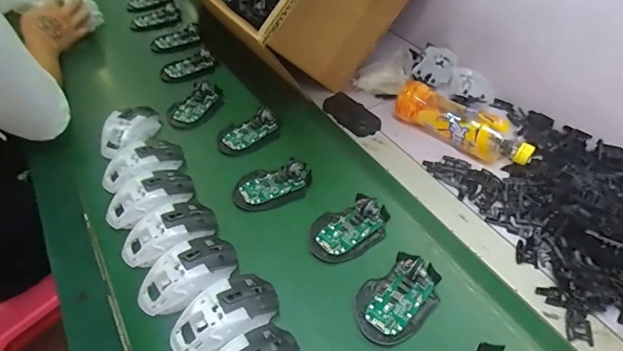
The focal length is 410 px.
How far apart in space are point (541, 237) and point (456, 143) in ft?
0.610

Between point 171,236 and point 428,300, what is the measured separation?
31.2 cm

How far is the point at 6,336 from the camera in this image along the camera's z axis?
72.2cm

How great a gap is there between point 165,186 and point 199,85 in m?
0.259

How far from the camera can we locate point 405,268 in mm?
487

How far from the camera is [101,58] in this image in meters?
0.848

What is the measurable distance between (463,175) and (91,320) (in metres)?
0.516

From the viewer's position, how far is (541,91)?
67.8cm

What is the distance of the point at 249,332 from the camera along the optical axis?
0.416 meters

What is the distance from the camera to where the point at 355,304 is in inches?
18.45

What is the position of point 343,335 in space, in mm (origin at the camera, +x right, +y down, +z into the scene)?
(35, 174, 444)

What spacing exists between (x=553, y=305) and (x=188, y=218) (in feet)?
1.463

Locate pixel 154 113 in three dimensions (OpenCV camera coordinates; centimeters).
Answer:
(-26.1, -10.4, 68.0)

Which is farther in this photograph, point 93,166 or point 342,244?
point 93,166

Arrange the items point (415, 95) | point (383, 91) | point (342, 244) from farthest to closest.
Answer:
point (383, 91) > point (415, 95) > point (342, 244)

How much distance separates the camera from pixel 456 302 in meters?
0.470

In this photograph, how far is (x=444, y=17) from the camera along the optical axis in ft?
2.553

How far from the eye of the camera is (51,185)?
0.661 metres

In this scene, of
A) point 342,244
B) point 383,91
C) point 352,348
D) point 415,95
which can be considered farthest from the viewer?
point 383,91

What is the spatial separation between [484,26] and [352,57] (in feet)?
0.779

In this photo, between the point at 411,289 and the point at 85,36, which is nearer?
the point at 411,289

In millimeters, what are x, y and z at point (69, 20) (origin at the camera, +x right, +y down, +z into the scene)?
(-476, -305, 803)

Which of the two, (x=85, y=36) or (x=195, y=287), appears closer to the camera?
(x=195, y=287)
